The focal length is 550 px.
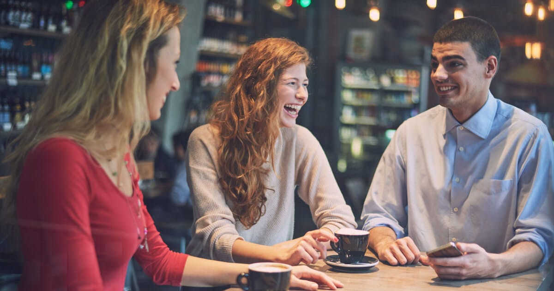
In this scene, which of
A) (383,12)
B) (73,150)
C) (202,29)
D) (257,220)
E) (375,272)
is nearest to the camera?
(73,150)

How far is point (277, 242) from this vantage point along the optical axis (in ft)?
6.37

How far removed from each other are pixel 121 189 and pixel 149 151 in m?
4.50

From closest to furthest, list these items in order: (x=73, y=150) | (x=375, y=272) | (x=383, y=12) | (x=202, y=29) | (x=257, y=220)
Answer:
(x=73, y=150), (x=375, y=272), (x=257, y=220), (x=202, y=29), (x=383, y=12)

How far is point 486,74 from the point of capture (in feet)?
6.43

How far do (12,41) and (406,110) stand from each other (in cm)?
581

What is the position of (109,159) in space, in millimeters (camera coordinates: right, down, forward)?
(-370, 30, 1204)

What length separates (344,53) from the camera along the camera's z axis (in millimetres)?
9422

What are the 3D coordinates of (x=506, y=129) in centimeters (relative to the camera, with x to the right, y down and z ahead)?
(80, -6, 191)

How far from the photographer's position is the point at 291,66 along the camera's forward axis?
1937 mm

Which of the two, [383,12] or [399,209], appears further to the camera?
[383,12]

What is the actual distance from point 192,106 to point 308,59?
18.2 ft

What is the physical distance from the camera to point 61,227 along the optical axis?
1.05 metres

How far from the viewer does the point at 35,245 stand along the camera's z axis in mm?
1063

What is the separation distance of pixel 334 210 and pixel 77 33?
1.07 m

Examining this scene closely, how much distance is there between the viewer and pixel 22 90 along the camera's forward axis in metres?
5.44

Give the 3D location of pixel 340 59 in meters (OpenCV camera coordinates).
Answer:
(1.11, -1.49, 9.45)

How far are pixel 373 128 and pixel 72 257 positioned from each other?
8.18 meters

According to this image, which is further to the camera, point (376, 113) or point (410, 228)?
point (376, 113)

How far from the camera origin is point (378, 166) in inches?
86.0

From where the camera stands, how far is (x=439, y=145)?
2.04 meters

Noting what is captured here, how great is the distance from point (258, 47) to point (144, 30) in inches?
32.0

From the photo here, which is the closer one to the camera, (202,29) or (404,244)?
(404,244)
